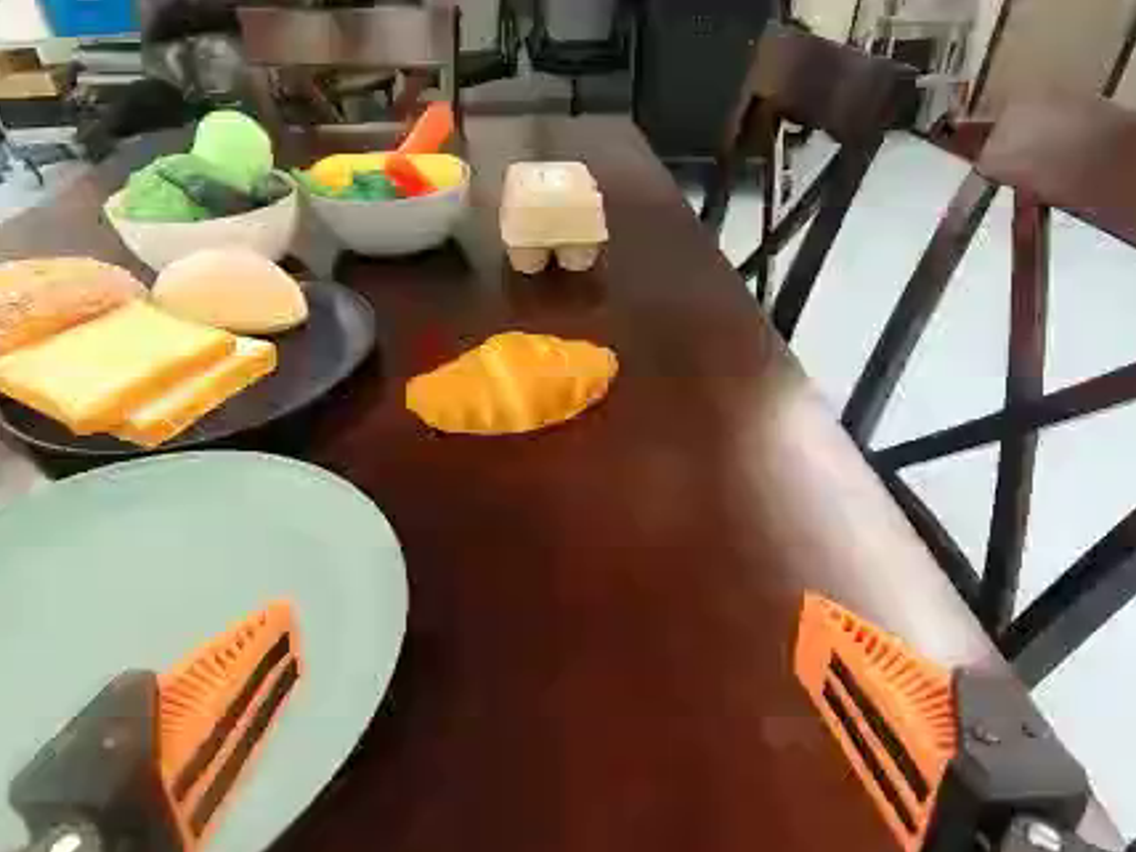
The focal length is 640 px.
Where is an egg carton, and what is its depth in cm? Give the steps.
Location: (550, 218)
Endpoints: (499, 219), (602, 213)
Apparent size = √((602 - 499)² + (219 - 213)²) = 103 px
Actual size ≈ 9.1 cm
Distance from the camera = focal length · actual size / apparent size = 640 · 9.1 / 103 = 56.5 cm
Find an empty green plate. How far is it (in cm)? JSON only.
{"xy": [75, 648], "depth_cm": 27.6}
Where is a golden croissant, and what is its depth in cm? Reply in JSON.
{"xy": [510, 383], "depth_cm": 38.4}
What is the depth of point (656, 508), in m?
0.35
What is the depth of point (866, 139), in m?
0.63
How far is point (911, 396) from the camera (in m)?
1.68
